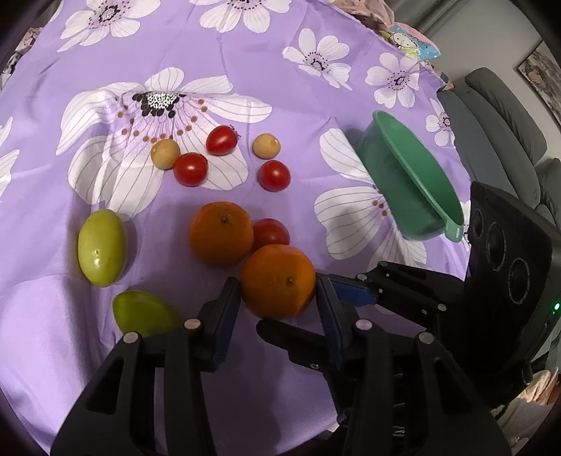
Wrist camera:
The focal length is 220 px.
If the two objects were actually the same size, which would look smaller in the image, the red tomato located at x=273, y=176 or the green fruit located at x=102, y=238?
the red tomato
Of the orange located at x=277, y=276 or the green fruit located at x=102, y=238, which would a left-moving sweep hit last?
the green fruit
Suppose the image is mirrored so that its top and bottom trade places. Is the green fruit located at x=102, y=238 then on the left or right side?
left
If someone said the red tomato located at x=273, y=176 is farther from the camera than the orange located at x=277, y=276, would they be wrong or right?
right
